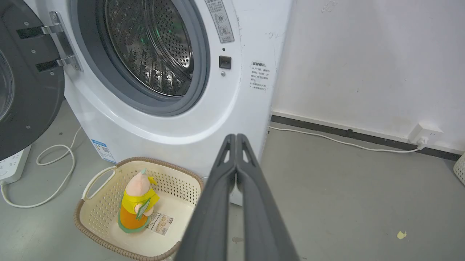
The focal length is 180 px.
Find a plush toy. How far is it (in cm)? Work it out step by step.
Location: (141, 198)
Edge pixels: (126, 232), (149, 177)
Apparent size = √((149 − 126)² + (232 − 177)²) = 60 px
Actual size ≈ 16.0 cm
Distance = focal length × actual size / apparent size = 180 × 16.0 / 60 = 48.0 cm
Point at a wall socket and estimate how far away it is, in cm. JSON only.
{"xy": [425, 129], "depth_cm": 73.3}
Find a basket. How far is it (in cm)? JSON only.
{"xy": [150, 245], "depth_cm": 50.3}
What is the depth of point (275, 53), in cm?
27.2
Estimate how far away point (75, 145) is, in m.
0.80
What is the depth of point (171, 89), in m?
0.51
